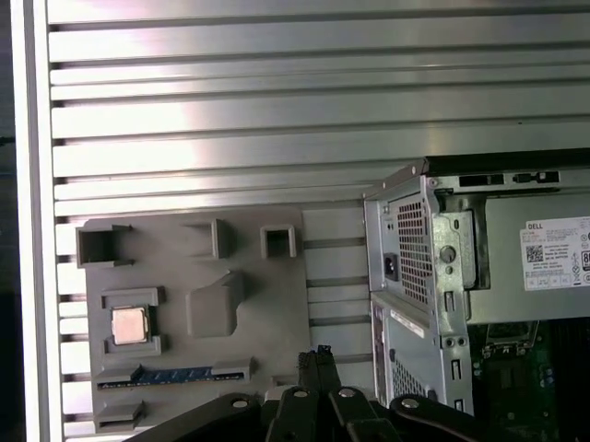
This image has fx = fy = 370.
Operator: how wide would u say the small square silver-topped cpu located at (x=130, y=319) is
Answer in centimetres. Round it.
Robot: 3 centimetres
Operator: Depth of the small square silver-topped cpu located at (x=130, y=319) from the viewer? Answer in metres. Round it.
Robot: About 0.35 metres.
